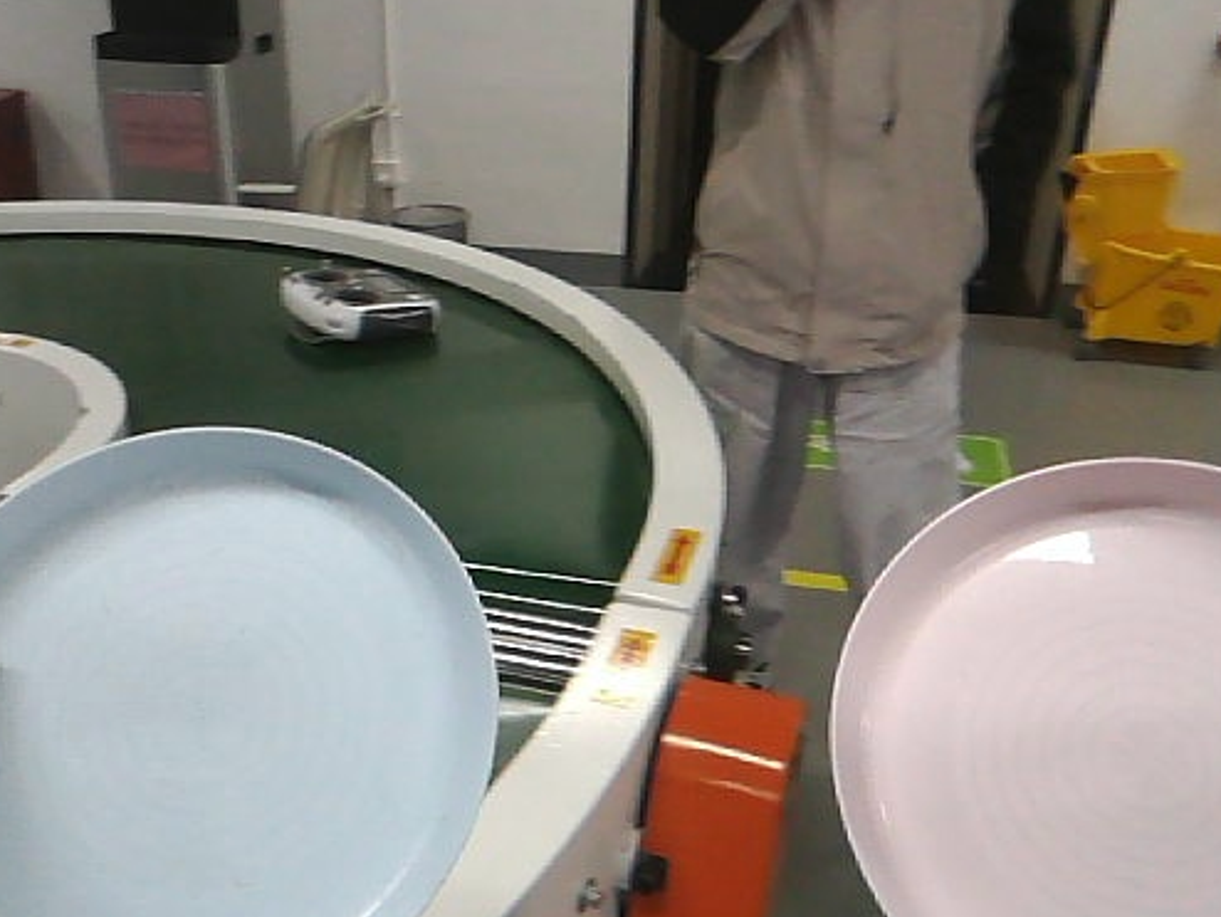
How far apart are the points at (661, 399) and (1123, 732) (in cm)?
90.6
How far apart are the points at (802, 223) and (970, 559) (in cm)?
113.2
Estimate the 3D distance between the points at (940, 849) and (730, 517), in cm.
61.2
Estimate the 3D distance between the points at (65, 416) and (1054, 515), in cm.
120.2
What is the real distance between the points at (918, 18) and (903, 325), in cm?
35.5
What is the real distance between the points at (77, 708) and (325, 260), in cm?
145.1
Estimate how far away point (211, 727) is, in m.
0.387
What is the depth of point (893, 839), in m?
0.379
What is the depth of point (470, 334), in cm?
145.0
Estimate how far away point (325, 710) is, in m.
0.392
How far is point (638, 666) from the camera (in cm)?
80.1
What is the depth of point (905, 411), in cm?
156.6
